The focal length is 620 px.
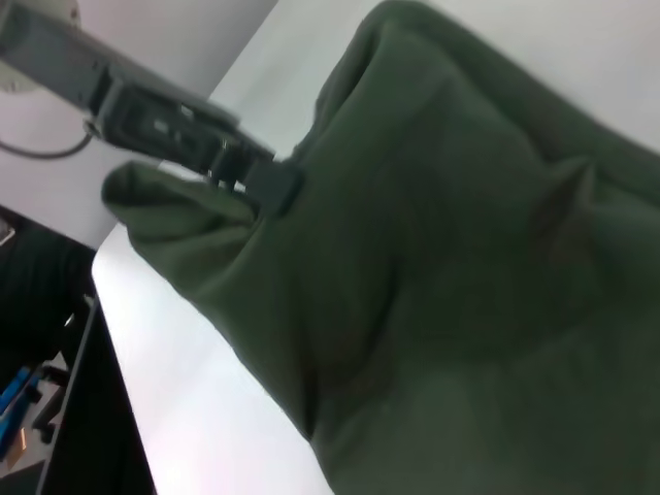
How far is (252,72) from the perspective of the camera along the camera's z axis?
646 mm

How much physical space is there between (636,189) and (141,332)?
1.398 feet

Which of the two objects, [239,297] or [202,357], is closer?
[239,297]

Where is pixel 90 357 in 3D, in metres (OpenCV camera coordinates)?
(-0.258, 0.112, 0.661)

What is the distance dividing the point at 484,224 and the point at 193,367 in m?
0.27

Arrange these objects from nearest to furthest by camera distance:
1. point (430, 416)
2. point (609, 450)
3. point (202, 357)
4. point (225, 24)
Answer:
point (609, 450) < point (430, 416) < point (202, 357) < point (225, 24)

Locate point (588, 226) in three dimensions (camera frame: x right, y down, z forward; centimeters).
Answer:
(11.5, -1.1, 28.7)

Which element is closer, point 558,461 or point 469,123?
point 558,461

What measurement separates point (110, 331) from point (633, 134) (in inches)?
18.93

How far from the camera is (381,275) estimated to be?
33.7 centimetres

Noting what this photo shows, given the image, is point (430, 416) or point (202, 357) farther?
point (202, 357)

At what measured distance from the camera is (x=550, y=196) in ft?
0.99

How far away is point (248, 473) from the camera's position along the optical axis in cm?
39.5

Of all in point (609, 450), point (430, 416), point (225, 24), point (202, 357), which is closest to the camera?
point (609, 450)

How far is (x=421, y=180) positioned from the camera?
1.078 ft

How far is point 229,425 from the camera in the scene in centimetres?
42.7

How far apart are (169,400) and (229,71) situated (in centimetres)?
36.8

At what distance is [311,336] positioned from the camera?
13.24 inches

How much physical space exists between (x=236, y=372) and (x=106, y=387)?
0.28m

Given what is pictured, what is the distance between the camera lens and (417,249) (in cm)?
33.5

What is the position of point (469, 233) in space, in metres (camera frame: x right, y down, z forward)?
(0.069, -0.009, 0.323)

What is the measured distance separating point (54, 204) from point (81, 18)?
0.20m

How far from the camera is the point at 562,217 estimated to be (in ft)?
0.98
